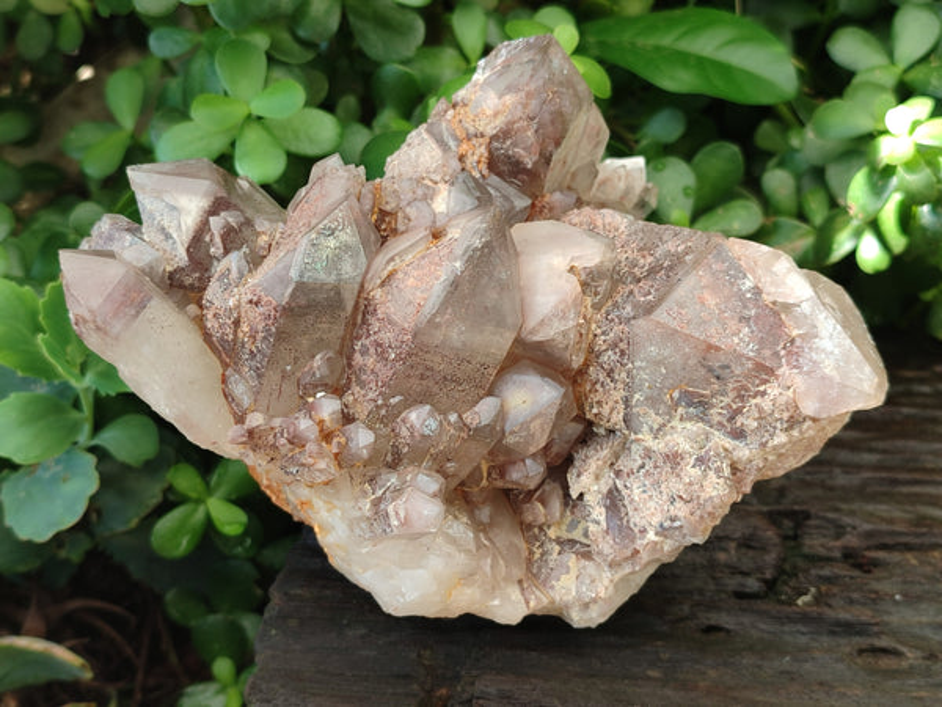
The estimated distance from pixel column 928, row 380 to the green leaf near column 697, row 54 is 129 mm.
Weighing the green leaf near column 697, row 54 against the transparent quartz crystal for camera distance, the nearer is the transparent quartz crystal.
The distance from the camera to pixel column 928, row 380 is 482 mm.
Pixel column 890, row 117 has a depth from the camera of 433 mm.
